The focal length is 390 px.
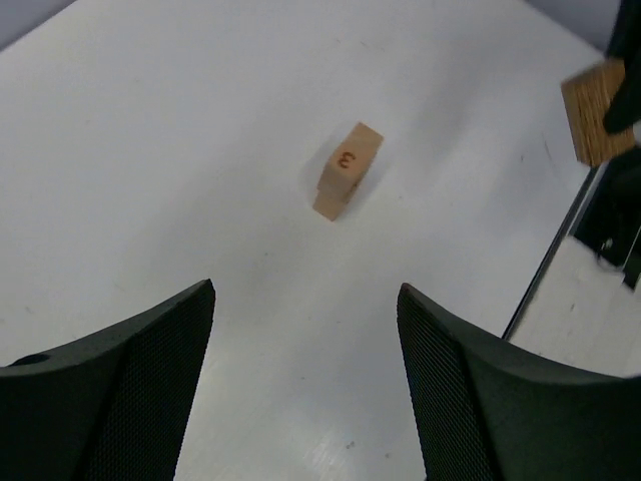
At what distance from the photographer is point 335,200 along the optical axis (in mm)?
423

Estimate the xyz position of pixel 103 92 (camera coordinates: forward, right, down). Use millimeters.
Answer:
(492, -273, -191)

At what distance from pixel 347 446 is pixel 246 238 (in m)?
0.250

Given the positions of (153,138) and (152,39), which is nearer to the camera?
(153,138)

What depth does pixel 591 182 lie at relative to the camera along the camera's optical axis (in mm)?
531

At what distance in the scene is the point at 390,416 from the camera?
1.378 feet

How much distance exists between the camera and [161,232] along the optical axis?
0.450 m

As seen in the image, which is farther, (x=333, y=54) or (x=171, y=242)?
(x=333, y=54)

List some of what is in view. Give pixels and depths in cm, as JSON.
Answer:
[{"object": "tower", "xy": [347, 170], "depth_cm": 36.6}, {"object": "single cube", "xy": [599, 112], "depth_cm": 22.5}]

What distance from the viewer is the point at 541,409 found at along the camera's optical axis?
5.2 cm

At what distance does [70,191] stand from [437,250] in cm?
44.1

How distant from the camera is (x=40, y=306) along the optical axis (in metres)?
0.413

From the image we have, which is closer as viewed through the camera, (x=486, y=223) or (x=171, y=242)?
(x=171, y=242)

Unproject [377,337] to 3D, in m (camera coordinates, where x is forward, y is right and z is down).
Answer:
(0.443, 0.066, 0.106)

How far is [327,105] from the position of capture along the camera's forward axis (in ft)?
1.721

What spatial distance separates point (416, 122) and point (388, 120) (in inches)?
1.54

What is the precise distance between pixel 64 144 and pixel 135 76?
0.125 m

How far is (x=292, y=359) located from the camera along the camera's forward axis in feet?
1.398
